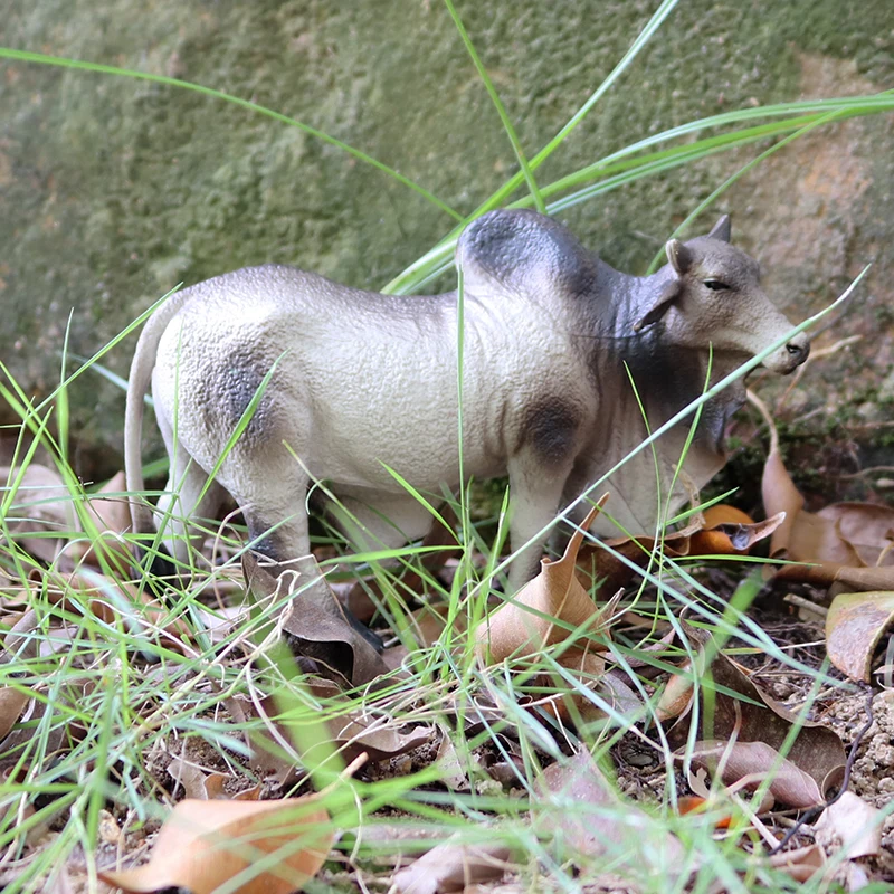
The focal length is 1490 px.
Depth to the dead leaf on ground near column 675, row 545, please. (in millimetres) Reply in plain English.
Answer: The distance from the camera to the dead leaf on ground near column 675, row 545 is 332 millimeters.
How far away does the cow figurine near column 405, row 389 sit from the point where this was shot (millimetres)? Reply in plain English.
Answer: Looking through the camera, the cow figurine near column 405, row 389 is about 310 millimeters away.
Tell me the actual length of the cow figurine near column 405, row 389. (in millimetres) Reply in plain English.
Answer: Along its longest axis, the cow figurine near column 405, row 389 measures 146 millimeters.
